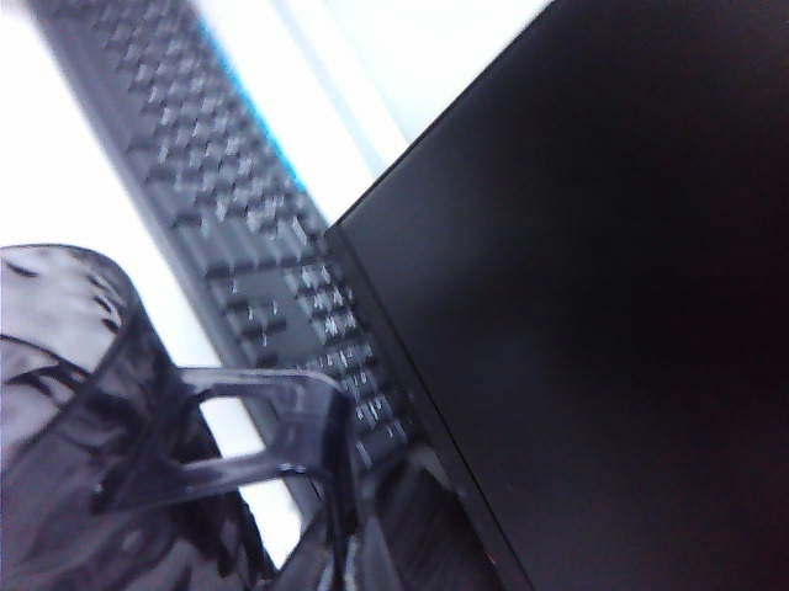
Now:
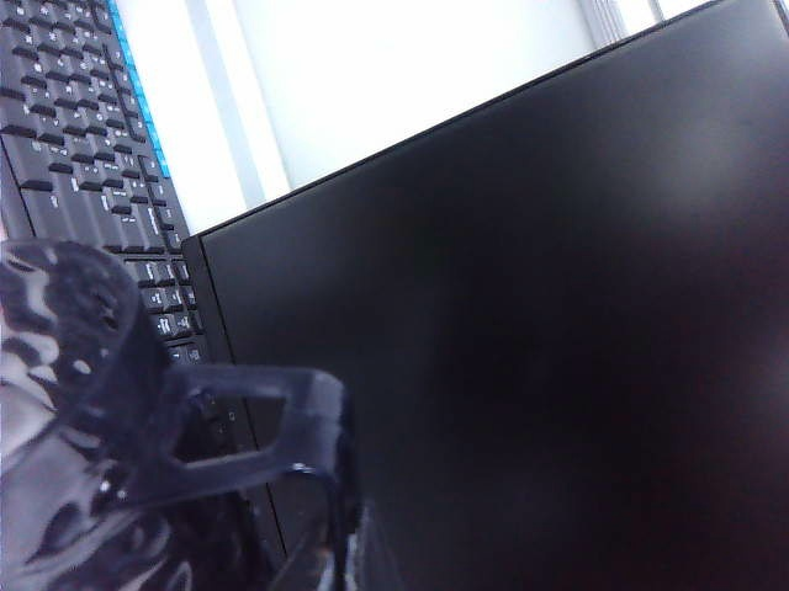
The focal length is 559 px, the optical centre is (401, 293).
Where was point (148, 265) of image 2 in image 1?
[304, 274]
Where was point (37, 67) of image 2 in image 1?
[163, 121]
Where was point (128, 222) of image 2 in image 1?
[276, 240]
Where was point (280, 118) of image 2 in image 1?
[389, 96]
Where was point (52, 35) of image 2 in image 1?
[171, 89]
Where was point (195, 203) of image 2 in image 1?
[333, 209]
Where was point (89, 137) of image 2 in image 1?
[223, 170]
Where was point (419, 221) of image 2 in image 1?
[558, 121]
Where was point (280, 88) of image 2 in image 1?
[382, 66]
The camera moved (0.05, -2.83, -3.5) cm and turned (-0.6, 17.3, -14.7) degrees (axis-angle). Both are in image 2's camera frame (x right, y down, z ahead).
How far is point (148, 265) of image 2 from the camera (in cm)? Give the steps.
Same point in image 1: (304, 274)
Lens distortion: small
Corrected for the turn = (304, 274) rotated by (0.6, -17.3, 14.7) degrees = (126, 216)
Parallax in y = 216 - 265 = -49 px
Pixels from centre = 216 - 293 = -77 px
Depth = (focal length * move down - pixels from centre * move ahead) / parallax = (559 * (-2.83) - (-77) * (-3.5)) / (-49) = (-1581.97 - 269.5) / (-49) = -1851.47 / (-49) = 37.8 cm
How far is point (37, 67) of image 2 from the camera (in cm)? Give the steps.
Same point in image 1: (163, 121)
Lens distortion: small
Corrected for the turn = (163, 121) rotated by (0.6, -17.3, 14.7) degrees = (-5, -8)
Parallax in y = -8 - 67 = -75 px
Pixels from centre = -8 - 293 = -301 px
Depth = (focal length * move down - pixels from centre * move ahead) / parallax = (559 * (-2.83) - (-301) * (-3.5)) / (-75) = (-1581.97 - 1053.5) / (-75) = -2635.47 / (-75) = 35.1 cm
